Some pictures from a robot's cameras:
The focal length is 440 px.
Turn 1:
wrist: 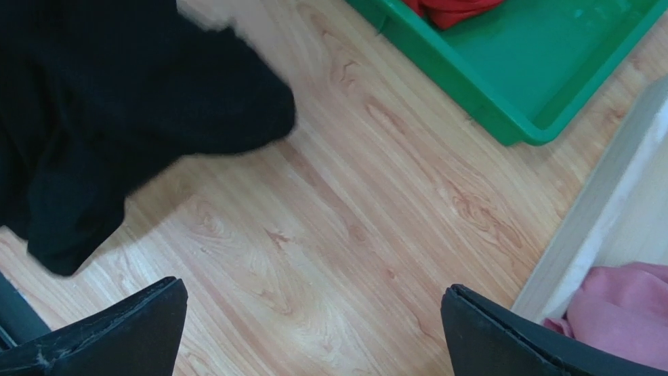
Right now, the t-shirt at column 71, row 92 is 31.3 centimetres from the gripper tips.
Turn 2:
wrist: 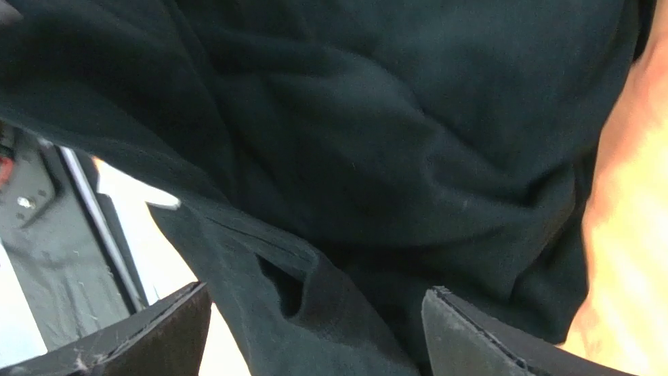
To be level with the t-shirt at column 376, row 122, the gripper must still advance 10.5 centimetres.
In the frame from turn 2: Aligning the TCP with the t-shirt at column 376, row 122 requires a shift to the right.
